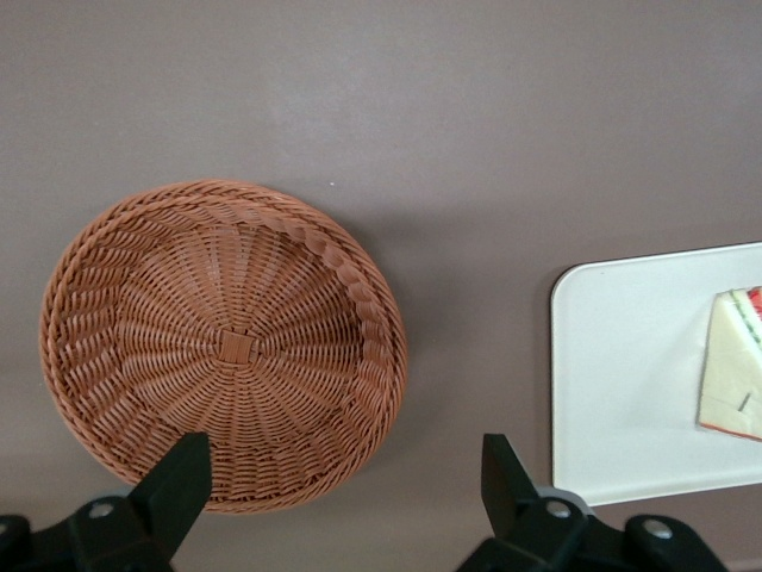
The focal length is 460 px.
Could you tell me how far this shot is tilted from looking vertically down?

15°

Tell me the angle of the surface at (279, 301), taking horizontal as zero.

0°

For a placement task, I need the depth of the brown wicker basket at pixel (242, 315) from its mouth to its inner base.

4.5 cm

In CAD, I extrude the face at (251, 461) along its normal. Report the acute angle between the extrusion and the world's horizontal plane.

52°

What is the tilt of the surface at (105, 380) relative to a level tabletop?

53°

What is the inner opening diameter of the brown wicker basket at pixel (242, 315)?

27.4 cm

